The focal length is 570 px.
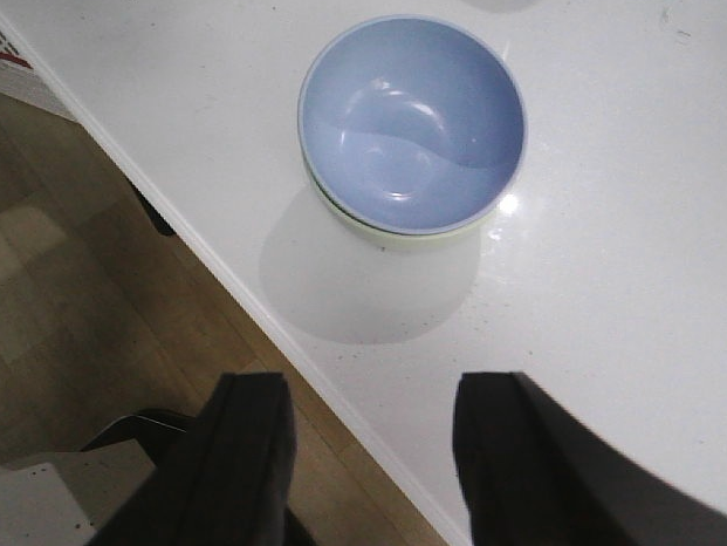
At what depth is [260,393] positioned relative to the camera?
3.93 inches

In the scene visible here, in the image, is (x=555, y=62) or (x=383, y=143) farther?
(x=555, y=62)

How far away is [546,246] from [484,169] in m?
0.07

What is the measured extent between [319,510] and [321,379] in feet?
2.53

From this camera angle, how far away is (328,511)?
3.392 ft

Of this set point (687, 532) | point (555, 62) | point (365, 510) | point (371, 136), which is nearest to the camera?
point (687, 532)

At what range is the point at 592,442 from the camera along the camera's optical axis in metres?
0.09

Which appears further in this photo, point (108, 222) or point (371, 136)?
point (108, 222)

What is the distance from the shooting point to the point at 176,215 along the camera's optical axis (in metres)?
0.39

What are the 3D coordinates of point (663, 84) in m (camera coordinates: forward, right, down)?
(0.442, 0.228, -0.143)

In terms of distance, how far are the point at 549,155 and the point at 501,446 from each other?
363mm

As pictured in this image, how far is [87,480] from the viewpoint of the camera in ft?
2.42

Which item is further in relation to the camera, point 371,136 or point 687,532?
point 371,136

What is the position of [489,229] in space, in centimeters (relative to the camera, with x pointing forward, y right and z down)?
(39.1, 8.6, -3.0)

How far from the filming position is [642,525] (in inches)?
2.67

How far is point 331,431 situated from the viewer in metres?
1.09

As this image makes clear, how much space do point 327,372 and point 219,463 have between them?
270 mm

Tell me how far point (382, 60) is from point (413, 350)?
0.603 ft

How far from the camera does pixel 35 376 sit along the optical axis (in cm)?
113.2

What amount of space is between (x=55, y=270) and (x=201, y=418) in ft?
4.21

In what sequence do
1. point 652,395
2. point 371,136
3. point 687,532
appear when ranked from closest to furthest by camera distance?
point 687,532, point 652,395, point 371,136

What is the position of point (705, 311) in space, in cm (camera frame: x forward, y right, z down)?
(36.9, 21.6, 2.4)

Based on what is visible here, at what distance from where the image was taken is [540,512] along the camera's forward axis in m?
0.08
